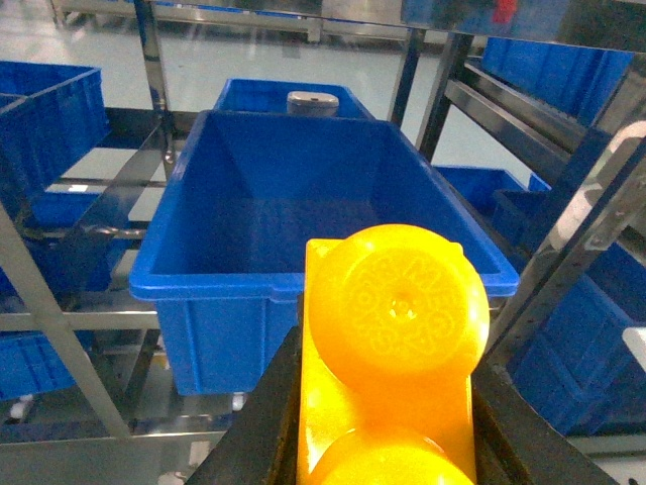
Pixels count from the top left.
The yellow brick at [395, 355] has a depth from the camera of 6 centimeters.
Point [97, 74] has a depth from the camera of 102 centimeters.
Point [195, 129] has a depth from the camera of 63 centimeters.
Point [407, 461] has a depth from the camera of 6 centimeters.
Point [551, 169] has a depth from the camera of 71 centimeters.
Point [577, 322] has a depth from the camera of 73 centimeters.
